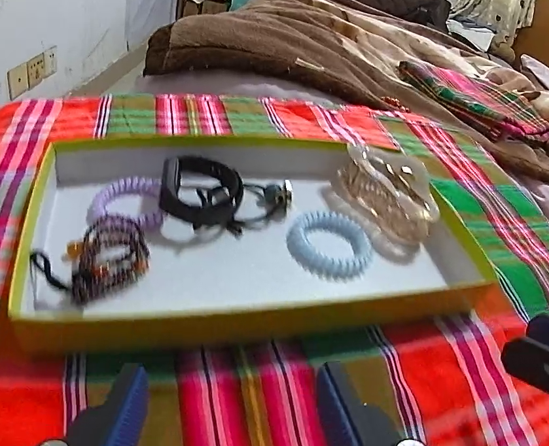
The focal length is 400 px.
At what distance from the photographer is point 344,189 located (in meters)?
0.32

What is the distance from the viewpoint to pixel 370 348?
208 mm

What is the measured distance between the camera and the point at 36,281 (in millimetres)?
190

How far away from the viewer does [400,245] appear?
0.28m

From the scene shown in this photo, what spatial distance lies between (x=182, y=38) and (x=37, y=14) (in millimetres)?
785

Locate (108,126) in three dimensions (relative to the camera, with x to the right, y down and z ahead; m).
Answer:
(-0.139, -0.086, 0.318)

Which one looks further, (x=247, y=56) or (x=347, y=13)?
(x=347, y=13)

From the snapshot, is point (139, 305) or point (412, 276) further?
point (412, 276)

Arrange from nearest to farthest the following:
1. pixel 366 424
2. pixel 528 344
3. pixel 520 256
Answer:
pixel 366 424
pixel 528 344
pixel 520 256

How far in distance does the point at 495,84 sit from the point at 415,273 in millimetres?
1069

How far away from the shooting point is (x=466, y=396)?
0.20 m

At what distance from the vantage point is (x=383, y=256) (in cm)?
27.1

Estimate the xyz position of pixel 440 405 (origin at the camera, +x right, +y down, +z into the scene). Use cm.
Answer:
(9.3, 9.6, 19.0)

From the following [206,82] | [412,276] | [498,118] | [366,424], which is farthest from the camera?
[498,118]

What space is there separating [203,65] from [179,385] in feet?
1.42

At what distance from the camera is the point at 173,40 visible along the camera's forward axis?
20.04 inches

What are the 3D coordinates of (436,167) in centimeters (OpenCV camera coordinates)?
(17.4, -6.3, 40.6)

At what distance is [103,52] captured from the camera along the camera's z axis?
1.42m

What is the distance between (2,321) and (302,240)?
0.596 ft

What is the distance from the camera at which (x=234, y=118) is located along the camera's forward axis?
0.37 meters

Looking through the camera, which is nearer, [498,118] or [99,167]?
[99,167]

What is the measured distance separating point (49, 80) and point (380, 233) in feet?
4.03

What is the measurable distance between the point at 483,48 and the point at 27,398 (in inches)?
106.73
